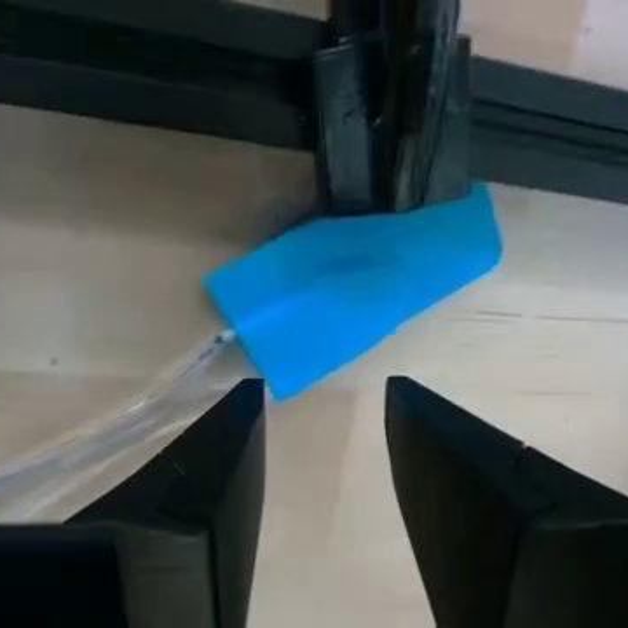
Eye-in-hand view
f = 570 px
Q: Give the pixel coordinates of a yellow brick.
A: not in frame
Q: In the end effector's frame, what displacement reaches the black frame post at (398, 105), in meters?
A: right 0.007 meters, then up 0.055 meters, then back 0.007 meters
